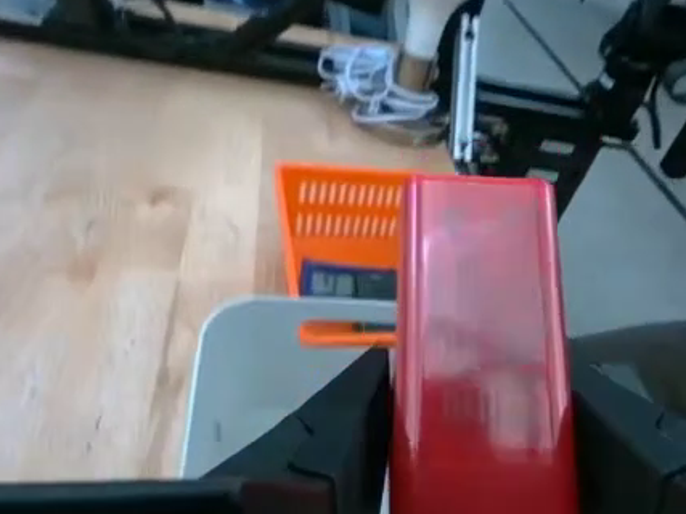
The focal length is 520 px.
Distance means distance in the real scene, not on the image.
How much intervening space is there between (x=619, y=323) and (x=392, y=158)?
4.743 ft

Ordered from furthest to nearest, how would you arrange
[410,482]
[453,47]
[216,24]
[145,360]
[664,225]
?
[664,225] > [216,24] > [453,47] > [145,360] > [410,482]

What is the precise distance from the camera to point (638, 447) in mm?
59

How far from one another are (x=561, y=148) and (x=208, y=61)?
42.8cm

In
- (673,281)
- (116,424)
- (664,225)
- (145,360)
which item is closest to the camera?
(116,424)

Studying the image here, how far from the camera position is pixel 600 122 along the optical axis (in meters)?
0.628

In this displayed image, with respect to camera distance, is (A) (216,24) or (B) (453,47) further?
(A) (216,24)

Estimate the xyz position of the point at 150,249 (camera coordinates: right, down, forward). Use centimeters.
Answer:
(-12.5, -0.4, 35.9)

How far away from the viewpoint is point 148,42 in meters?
0.546

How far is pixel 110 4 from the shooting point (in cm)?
53.5

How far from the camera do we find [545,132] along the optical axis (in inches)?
24.75

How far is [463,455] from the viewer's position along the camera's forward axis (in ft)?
0.247

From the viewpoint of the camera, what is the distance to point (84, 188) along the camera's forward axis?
393 millimetres

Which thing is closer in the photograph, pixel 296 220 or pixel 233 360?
pixel 233 360

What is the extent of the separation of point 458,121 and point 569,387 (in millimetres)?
481

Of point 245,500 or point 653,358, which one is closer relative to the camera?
point 245,500

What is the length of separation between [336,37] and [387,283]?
1.388ft

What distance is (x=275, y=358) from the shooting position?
0.253 m

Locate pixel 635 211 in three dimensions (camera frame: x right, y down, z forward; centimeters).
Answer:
(130.7, -20.7, 218.9)

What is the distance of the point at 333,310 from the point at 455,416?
0.540 feet

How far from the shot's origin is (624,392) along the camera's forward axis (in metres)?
0.076

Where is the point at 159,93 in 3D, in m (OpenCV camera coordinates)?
(-0.168, -0.151, 0.510)

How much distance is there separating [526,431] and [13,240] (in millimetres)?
356
